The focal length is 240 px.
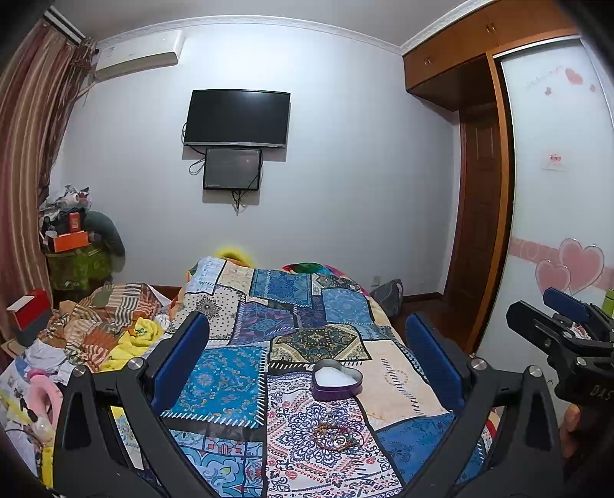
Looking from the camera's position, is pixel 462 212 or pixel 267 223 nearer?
pixel 267 223

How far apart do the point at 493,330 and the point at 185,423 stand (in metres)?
1.495

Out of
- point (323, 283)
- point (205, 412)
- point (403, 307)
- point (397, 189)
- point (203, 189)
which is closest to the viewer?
point (205, 412)

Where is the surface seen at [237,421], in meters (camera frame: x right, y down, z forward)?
(-0.114, 0.285, 0.295)

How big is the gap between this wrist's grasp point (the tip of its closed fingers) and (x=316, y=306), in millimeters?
820

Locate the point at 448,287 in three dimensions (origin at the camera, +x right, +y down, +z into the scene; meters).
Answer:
(1.461, 0.422, 2.106)

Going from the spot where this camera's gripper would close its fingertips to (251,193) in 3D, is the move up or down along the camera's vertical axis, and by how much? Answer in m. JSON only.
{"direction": "up", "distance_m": 0.423}

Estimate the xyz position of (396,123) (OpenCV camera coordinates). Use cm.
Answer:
(77.8, -109.1, 176.3)

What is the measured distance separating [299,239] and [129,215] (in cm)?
137.3

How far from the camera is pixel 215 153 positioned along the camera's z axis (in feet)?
4.714

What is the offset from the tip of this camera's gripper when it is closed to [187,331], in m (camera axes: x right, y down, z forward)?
(-0.055, 0.004, -0.038)

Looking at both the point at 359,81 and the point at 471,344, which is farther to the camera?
the point at 359,81

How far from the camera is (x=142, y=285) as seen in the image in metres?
0.996

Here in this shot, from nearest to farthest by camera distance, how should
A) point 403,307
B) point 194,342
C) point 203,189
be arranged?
point 194,342, point 203,189, point 403,307

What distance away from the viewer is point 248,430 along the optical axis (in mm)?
287

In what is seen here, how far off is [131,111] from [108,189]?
652mm

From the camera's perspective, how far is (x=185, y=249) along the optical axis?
159.3cm

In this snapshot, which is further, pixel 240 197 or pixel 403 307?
pixel 403 307

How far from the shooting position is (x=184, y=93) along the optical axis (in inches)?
52.39

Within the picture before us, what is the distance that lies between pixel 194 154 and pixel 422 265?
225.0cm

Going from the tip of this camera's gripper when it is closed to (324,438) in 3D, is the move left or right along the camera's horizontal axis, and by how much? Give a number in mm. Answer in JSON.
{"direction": "right", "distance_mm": 26}

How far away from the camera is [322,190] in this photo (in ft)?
5.742

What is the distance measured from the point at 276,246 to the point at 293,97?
1.162 meters

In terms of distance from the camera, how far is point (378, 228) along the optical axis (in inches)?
76.08

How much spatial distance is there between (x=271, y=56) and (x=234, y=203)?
125.5cm

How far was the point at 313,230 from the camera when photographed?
70.85 inches

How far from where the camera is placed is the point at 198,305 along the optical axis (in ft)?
2.460
